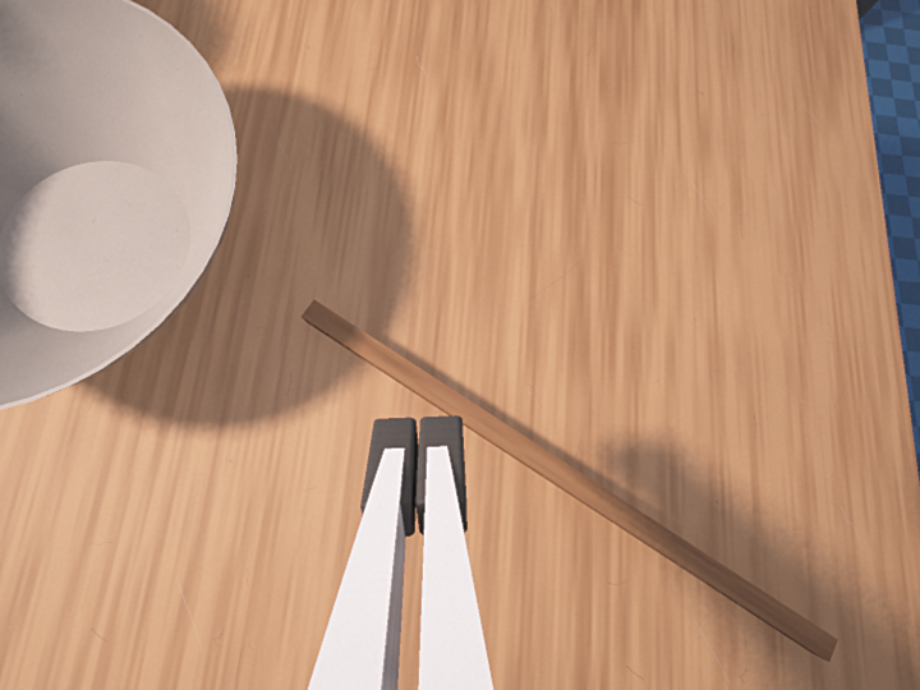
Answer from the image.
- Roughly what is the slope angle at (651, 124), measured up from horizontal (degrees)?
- ~0°
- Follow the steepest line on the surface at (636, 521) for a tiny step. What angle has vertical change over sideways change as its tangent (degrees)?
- ~0°
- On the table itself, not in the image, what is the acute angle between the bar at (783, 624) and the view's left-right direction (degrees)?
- ~33°
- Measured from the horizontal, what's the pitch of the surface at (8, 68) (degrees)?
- ~53°
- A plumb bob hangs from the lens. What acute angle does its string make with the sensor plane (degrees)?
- ~77°
